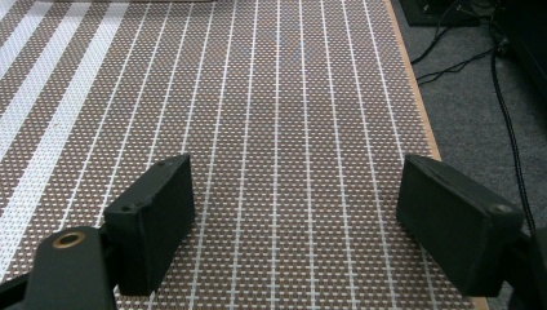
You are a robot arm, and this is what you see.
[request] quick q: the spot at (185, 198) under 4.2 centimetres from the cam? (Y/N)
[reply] N
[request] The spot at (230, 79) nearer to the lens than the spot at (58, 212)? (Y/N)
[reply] N
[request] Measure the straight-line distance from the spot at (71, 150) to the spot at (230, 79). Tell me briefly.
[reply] Around 7.5 centimetres.
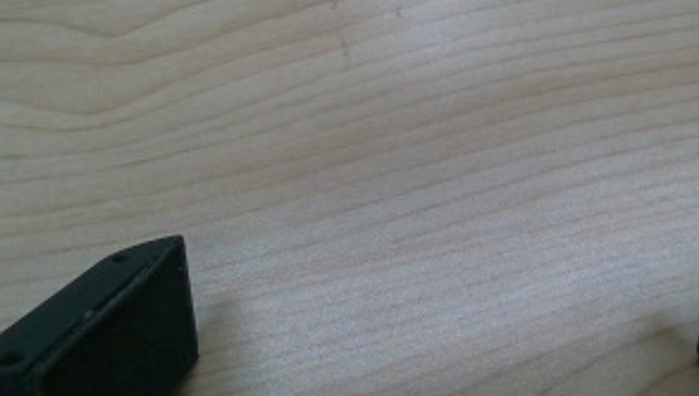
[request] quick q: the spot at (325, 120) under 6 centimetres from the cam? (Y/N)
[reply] N
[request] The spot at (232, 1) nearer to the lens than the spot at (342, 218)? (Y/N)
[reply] N
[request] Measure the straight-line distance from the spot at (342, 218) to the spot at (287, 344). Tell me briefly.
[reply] Around 2.8 centimetres.
